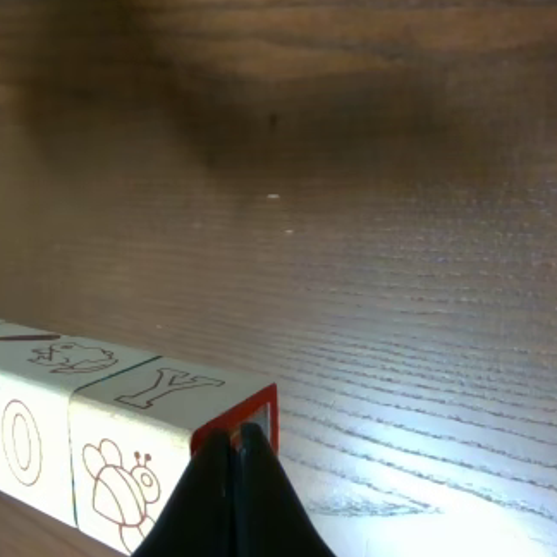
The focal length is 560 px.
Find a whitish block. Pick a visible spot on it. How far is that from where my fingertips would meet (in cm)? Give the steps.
Where the fingertips would meet: pixel (219, 472), depth ~ 9.5 cm
Whitish block: pixel (143, 415), depth ~ 10.2 cm
Forward = object depth - fingertip depth = 10.2 - 9.5 = 0.7 cm
Right of the fingertips ~ -1.4 cm
Down from the fingertips ~ -0.8 cm
Straight-line distance = sqrt(forward**2 + right**2 + down**2) = sqrt(0.7**2 + (-1.4)**2 + (-0.8)**2) = 1.8 cm
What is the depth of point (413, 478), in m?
0.227
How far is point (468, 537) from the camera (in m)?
0.217
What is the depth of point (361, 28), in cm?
22.6
